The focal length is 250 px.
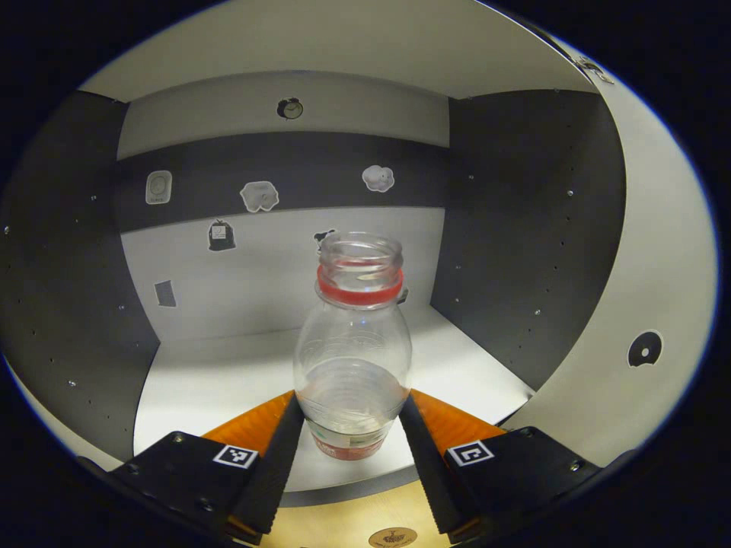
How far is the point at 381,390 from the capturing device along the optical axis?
95mm

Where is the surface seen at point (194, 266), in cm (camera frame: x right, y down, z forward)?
(-21.9, -1.3, 25.7)

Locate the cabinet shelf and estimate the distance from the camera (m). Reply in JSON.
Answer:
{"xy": [223, 381], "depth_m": 0.239}

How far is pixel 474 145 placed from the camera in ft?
0.937

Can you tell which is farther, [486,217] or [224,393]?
[486,217]

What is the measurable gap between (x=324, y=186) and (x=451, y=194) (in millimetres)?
206

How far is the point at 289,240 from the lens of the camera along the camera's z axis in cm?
29.8

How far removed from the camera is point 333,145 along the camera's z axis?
0.268 metres

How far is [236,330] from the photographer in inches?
12.54

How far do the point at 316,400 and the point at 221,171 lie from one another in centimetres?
28.4

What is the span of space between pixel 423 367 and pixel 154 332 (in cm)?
40.4

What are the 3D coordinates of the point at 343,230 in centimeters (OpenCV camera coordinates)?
(-3.0, -6.7, 32.2)

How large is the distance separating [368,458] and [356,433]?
0.410 ft

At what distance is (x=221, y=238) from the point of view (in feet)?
0.855

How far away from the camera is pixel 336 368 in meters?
0.091

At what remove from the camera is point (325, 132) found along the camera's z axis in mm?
256

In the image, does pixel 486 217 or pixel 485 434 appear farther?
pixel 486 217

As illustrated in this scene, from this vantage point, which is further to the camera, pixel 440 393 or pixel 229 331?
pixel 229 331
